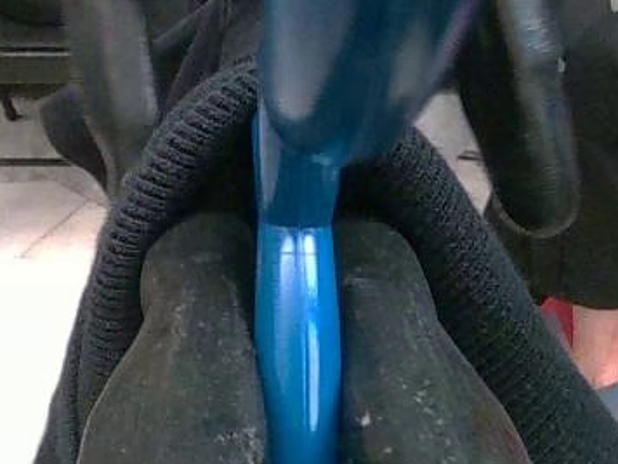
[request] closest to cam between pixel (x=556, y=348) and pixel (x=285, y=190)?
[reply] Pixel (x=285, y=190) is in front.
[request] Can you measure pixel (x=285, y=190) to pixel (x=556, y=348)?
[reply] roughly 5.4 cm
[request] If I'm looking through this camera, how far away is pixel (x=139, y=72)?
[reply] Its depth is about 13.7 cm.
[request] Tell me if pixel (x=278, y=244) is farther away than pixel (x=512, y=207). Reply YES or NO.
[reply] NO
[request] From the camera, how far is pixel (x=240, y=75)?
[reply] I'd say 8.7 cm.
